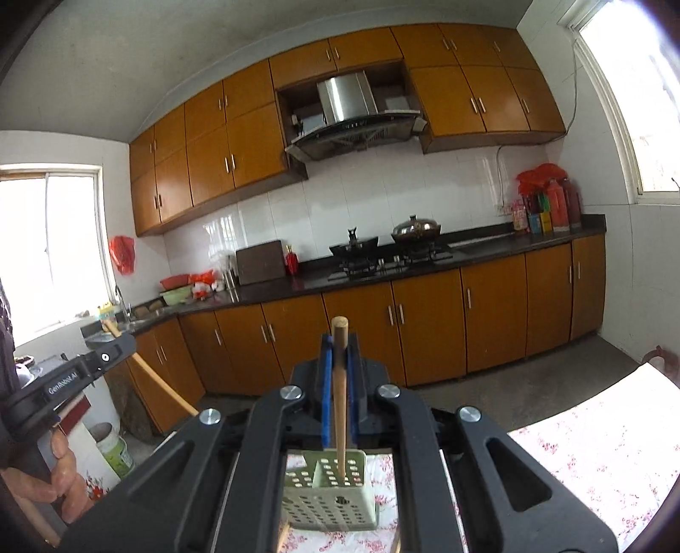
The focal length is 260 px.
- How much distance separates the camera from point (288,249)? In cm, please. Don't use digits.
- One hundred ninety-one centimetres
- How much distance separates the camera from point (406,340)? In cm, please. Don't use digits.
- One hundred thirty-six centimetres
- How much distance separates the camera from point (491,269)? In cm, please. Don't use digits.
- One hundred twenty centimetres
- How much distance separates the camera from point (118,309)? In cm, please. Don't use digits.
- One hundred fifty-one centimetres
